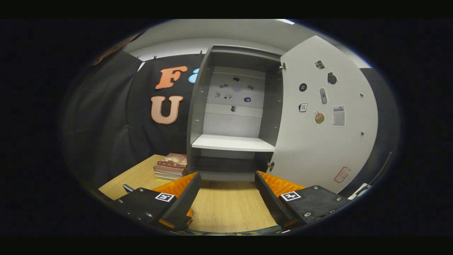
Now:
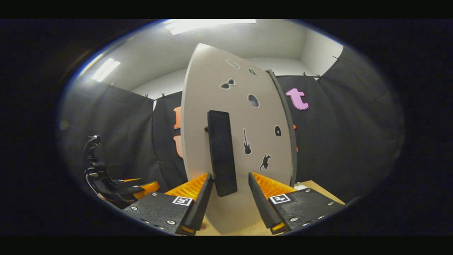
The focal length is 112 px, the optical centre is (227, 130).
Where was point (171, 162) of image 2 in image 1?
[141, 126]
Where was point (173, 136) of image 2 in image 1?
[151, 97]
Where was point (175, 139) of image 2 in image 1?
[153, 100]
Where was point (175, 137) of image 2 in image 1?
[153, 98]
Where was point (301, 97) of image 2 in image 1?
hidden
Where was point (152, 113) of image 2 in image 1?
[136, 73]
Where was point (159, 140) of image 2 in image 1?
[134, 101]
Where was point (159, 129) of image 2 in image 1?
[136, 89]
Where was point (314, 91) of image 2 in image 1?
hidden
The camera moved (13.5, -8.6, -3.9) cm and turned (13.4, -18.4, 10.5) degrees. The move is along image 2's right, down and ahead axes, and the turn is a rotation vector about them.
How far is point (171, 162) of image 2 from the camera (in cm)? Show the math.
Match in image 1: (141, 126)
Lens distortion: too large to triangulate
Depth ≈ 104.1 cm
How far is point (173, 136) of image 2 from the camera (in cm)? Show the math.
Match in image 1: (151, 97)
Lens distortion: too large to triangulate
Depth ≈ 108.9 cm
